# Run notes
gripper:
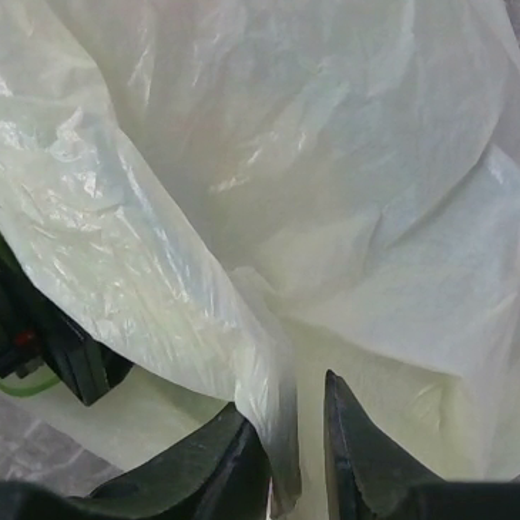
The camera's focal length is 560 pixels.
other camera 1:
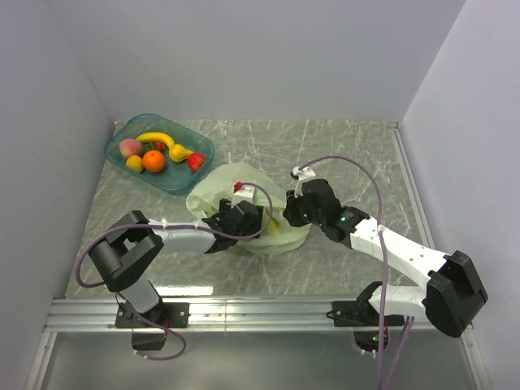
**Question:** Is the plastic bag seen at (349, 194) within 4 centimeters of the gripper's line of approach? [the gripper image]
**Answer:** Yes

